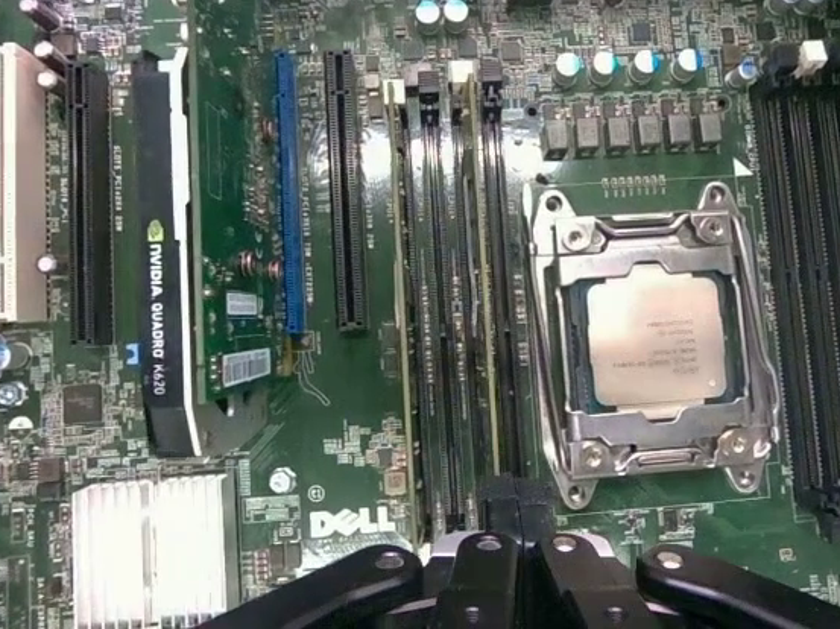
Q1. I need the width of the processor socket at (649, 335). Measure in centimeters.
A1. About 4.3 cm, judging by the image.

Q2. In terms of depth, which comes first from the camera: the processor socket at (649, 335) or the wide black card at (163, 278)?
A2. The wide black card, by the look of it.

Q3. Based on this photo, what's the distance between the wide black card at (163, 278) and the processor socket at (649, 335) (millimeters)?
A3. That's roughly 138 mm.

